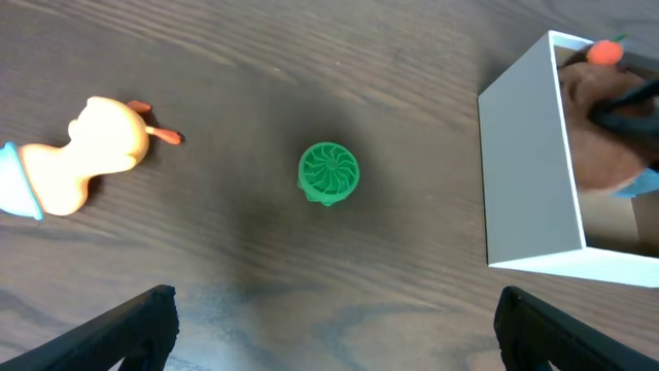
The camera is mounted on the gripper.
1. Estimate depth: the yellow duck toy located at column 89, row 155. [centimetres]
23.5 centimeters
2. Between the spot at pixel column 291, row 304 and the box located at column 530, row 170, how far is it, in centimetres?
22.2 centimeters
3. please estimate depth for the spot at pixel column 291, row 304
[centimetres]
26.5 centimeters
